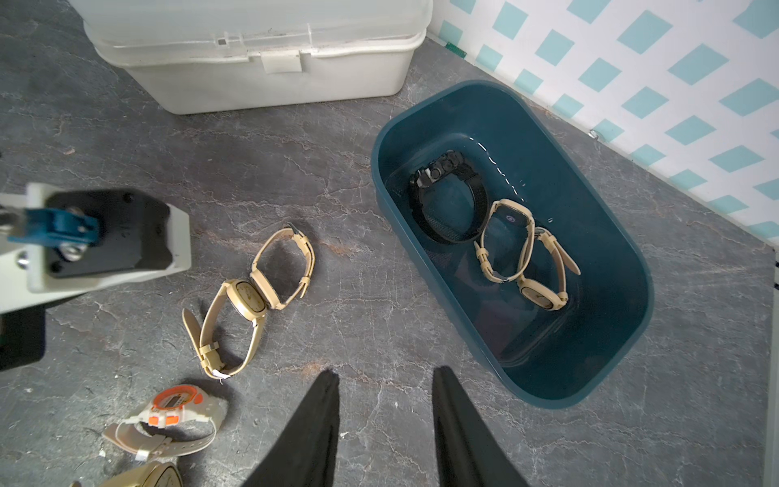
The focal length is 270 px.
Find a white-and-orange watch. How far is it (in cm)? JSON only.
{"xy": [179, 404], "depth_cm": 19.4}
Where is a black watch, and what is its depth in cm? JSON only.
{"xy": [452, 163], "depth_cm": 25.1}
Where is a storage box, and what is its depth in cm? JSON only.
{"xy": [231, 54], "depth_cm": 21.7}
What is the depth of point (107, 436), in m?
0.190
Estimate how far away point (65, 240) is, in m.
0.114
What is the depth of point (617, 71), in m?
0.309
